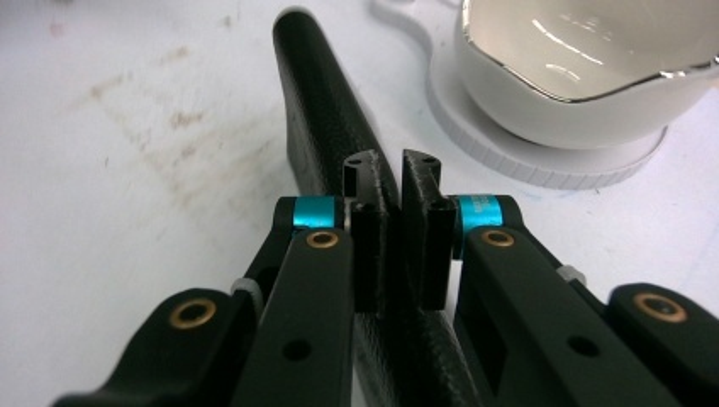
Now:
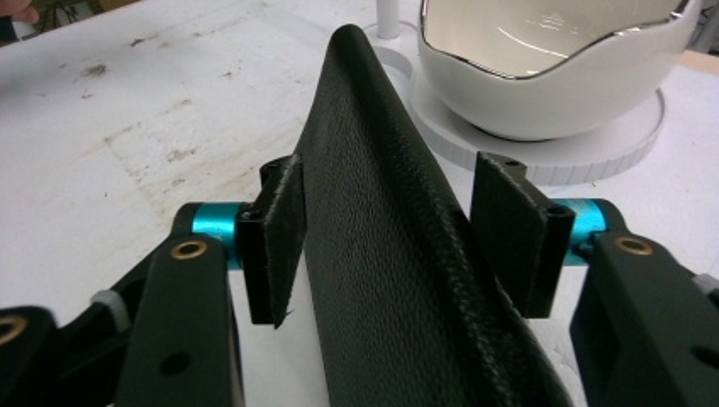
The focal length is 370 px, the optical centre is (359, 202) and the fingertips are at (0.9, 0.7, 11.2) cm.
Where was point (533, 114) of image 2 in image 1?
[560, 127]
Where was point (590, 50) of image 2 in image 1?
[636, 87]
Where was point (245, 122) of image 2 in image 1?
[254, 86]
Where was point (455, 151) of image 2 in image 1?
[474, 145]
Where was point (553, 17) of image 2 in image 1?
[589, 17]
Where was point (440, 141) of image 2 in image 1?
[461, 133]
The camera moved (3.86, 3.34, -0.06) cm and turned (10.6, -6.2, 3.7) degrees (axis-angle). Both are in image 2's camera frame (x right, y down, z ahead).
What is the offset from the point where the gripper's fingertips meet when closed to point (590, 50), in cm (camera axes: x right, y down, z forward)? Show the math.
Match in image 1: (636, 87)
Lens distortion: small
With the camera's turn undone = (636, 87) rotated by (-10.6, 6.2, -3.7) degrees = (683, 132)
Disparity in x = 683 - 590 = 93 px
Pixels from centre = 683 - 359 = 324 px
Depth = (focal length * move right - pixels from centre * move ahead) / disparity = (370 * 3.86 - 324 * (-0.06)) / 93 = (1428.2 - (-19.44)) / 93 = 1447.64 / 93 = 15.6 cm
Right of the camera ≈ 9.9 cm
Down from the camera ≈ -6.5 cm
Offset = (right, down, depth) - fingertips = (9.9, -6.5, 15.6) - (0.9, 0.7, 11.2) = (9.0, -7.2, 4.4) cm
Between the fingers? no
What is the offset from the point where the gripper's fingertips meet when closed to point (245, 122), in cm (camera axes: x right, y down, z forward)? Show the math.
Match in image 1: (254, 86)
Lens distortion: small
With the camera's turn undone = (254, 86) rotated by (-10.6, 6.2, -3.7) degrees = (295, 165)
Disparity in x = 295 - 245 = 50 px
Pixels from centre = 295 - 359 = -64 px
Depth = (focal length * move right - pixels from centre * move ahead) / disparity = (370 * 3.86 - (-64) * (-0.06)) / 50 = (1428.2 - 3.84) / 50 = 1424.36 / 50 = 28.5 cm
Right of the camera = (x - centre x) * depth / focal length = (245 - 359) * 28.5 / 370 = -8.8 cm
Down from the camera = (y - centre y) * depth / focal length = (122 - 202) * 28.5 / 370 = -6.2 cm
Offset = (right, down, depth) - fingertips = (-8.8, -6.2, 28.5) - (0.9, 0.7, 11.2) = (-9.7, -6.9, 17.3) cm
Between the fingers? no
